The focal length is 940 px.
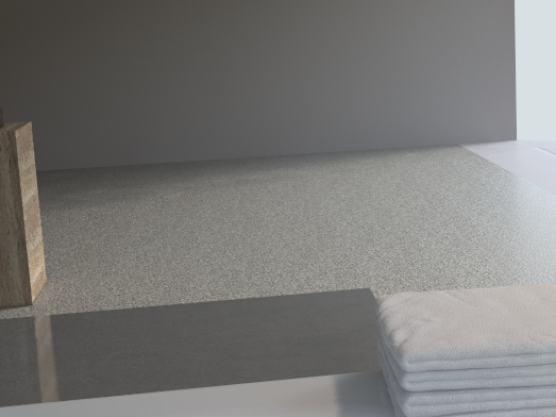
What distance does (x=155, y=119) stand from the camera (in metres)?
7.23

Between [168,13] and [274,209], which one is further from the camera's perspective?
[168,13]

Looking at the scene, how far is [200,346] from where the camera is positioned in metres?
3.25

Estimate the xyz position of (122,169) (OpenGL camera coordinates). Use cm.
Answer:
(-114, 29, -709)

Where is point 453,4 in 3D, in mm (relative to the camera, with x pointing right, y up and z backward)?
(1366, 1587, -7206)

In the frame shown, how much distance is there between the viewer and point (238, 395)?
5.04ft

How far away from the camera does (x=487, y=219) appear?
4.81m

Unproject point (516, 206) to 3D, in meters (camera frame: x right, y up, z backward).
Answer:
(1.30, 0.01, -5.06)

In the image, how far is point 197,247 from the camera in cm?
461

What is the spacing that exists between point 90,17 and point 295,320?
4286mm

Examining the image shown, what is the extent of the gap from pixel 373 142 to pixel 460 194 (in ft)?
6.47

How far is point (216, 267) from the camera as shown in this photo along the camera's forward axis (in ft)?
13.9

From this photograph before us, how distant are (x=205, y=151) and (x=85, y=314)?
12.2 feet

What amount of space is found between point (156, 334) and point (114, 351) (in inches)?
7.5

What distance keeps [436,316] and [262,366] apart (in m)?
1.63

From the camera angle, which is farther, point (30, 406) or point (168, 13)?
point (168, 13)

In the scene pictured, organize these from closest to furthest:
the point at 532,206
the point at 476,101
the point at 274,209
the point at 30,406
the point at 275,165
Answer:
the point at 30,406 → the point at 532,206 → the point at 274,209 → the point at 275,165 → the point at 476,101

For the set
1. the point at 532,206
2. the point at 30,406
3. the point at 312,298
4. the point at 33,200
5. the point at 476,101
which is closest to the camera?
the point at 30,406

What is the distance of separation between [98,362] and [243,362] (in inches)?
19.2

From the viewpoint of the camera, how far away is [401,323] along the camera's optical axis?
4.71ft

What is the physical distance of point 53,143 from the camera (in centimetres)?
722

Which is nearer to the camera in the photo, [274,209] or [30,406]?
[30,406]

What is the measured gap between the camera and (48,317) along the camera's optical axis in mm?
3680
